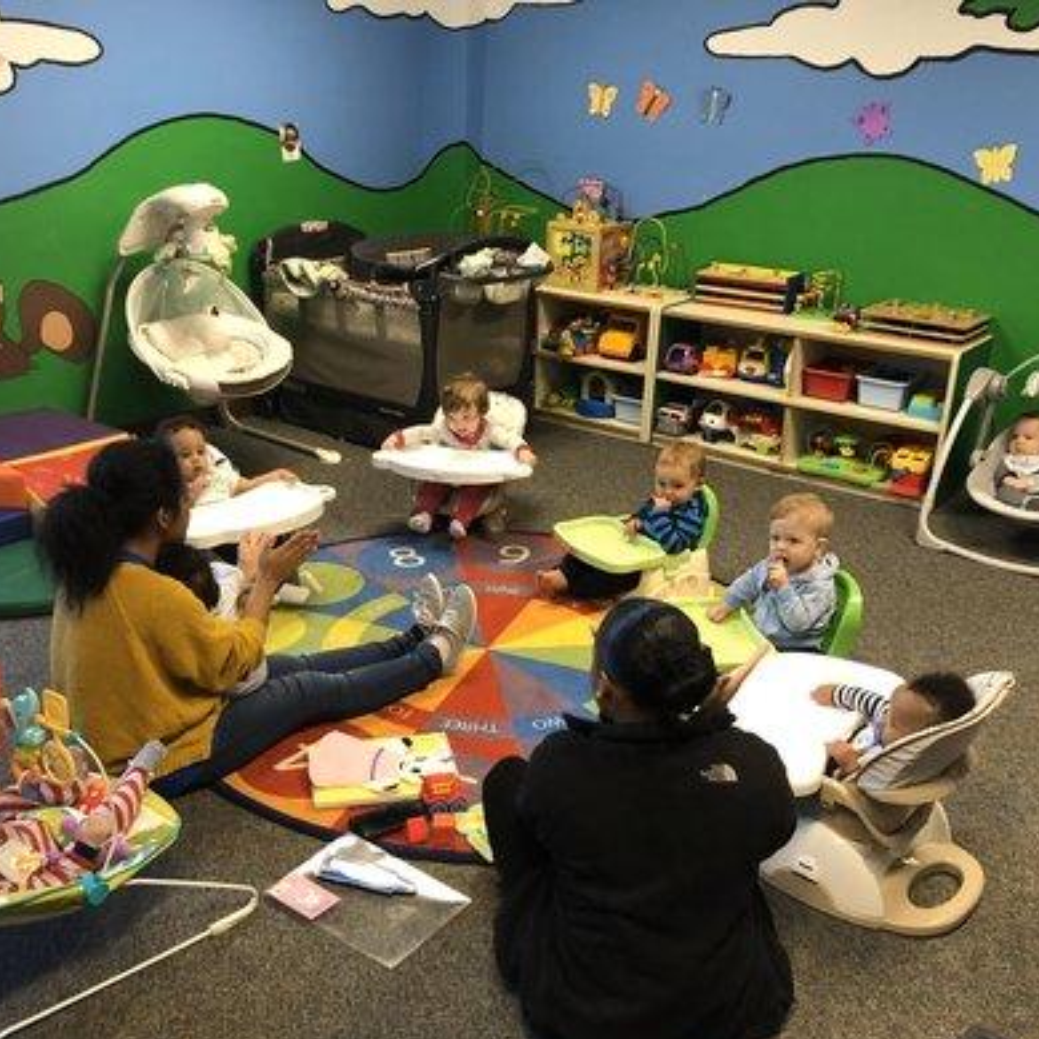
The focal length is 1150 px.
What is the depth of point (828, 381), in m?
4.96
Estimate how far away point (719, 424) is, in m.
5.32
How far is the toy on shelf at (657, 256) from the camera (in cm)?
569.1
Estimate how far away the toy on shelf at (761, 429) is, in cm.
524.6
